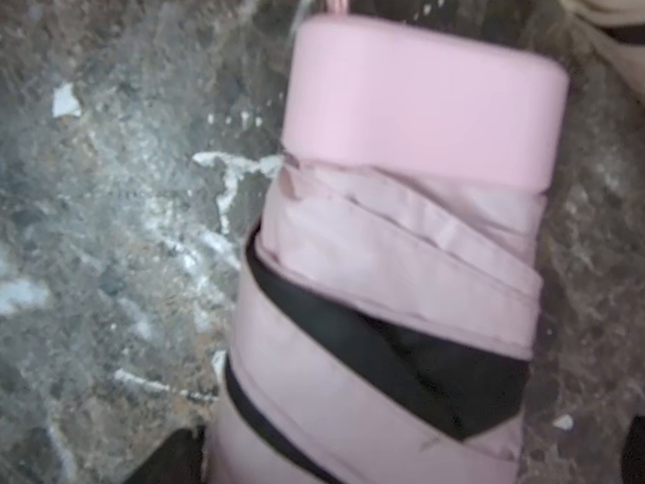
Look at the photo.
does point <548, 362> exceed 4 in in distance from the camera Yes
Need depth of point <374, 249> from the camera. Roughly 3.0 in
How far is point <383, 173> from me, looking through this camera? Roughly 3.0 in
From where the camera is, is point <181, 150> the more distant one compared to point <375, 252>? Yes
Estimate the distance from the camera to point <201, 270>. Roughly 4.9 in
Check whether the distance from the camera to point <594, 298> is below 9 in. Yes
